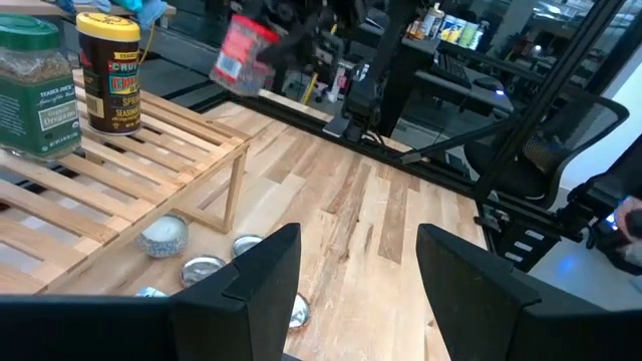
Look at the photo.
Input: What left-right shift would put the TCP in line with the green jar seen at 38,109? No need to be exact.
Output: left 24 centimetres
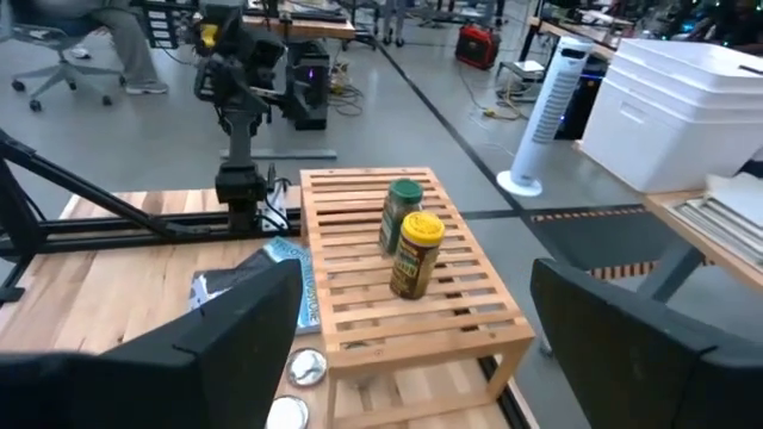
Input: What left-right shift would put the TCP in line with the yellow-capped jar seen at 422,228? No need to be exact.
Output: right 4 centimetres
